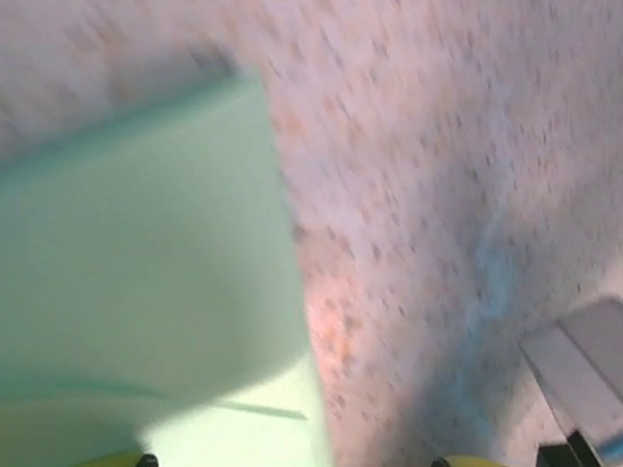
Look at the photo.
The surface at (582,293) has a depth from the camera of 25.6 cm.
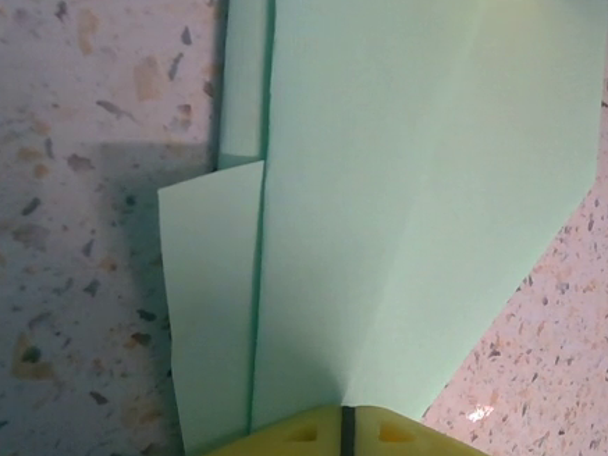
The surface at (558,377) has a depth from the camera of 13.5 cm.
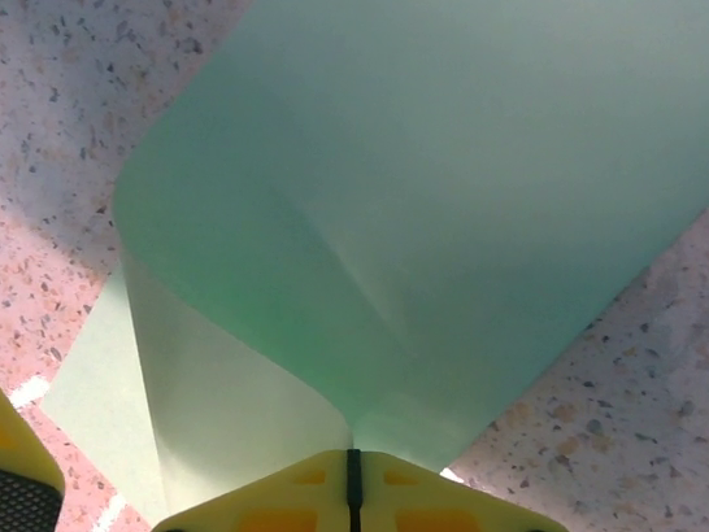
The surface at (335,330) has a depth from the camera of 11.3 cm.
